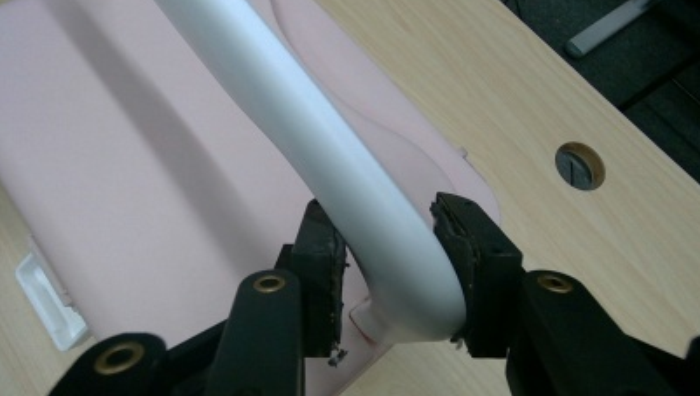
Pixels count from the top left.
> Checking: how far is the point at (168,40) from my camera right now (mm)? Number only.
171
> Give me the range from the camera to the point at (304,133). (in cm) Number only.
8.0
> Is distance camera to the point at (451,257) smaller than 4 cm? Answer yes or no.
No.
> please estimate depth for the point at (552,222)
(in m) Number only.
0.324
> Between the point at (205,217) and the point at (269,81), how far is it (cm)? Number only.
8.2
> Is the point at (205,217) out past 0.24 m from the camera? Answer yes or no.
No.
